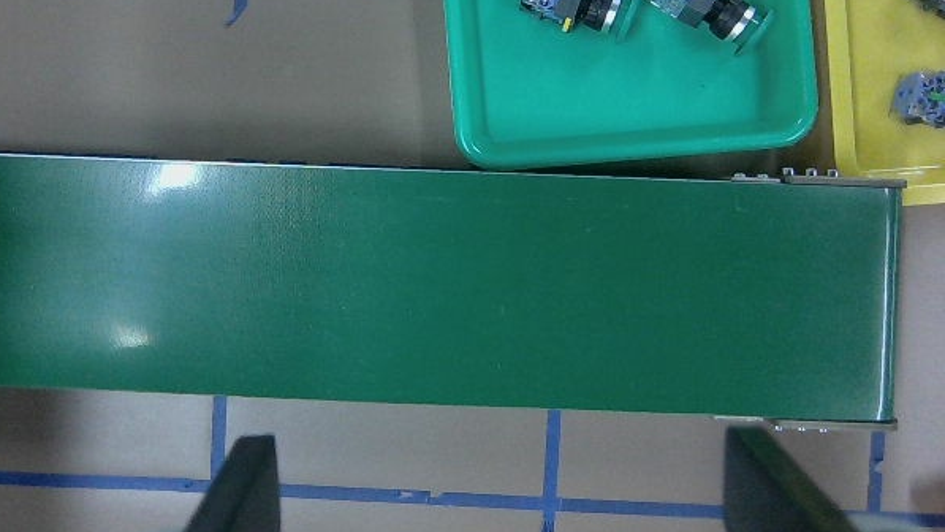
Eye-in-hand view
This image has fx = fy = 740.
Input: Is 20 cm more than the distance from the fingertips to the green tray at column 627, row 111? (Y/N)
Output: N
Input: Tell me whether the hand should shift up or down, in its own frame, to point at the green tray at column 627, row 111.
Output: up
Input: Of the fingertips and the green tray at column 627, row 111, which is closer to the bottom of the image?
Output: the fingertips
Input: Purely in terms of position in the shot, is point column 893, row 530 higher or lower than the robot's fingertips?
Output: lower
